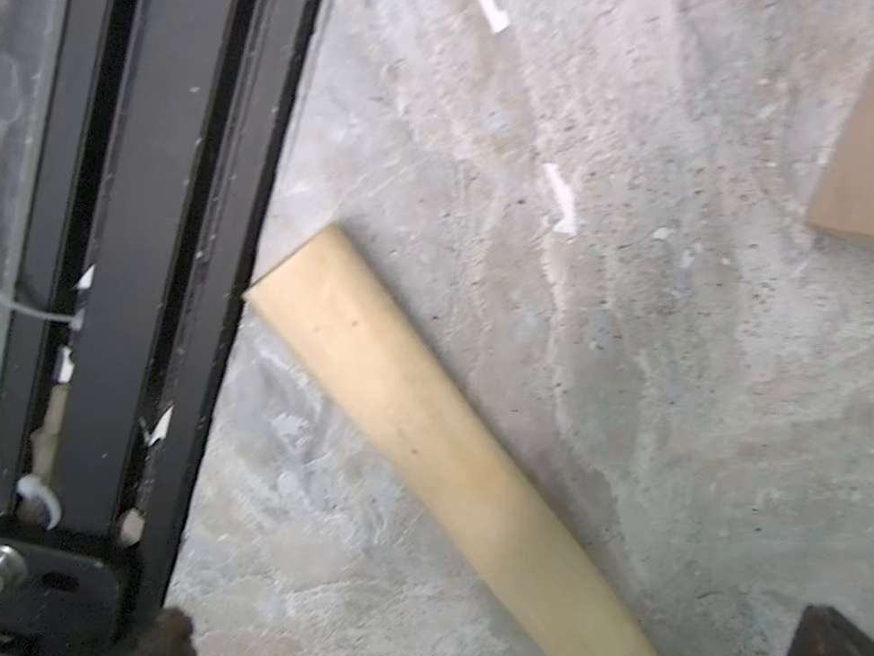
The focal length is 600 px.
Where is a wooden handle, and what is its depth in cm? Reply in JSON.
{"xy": [320, 298], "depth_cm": 17.4}
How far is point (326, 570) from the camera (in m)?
0.22
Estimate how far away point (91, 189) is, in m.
0.18
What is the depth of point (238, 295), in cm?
19.1
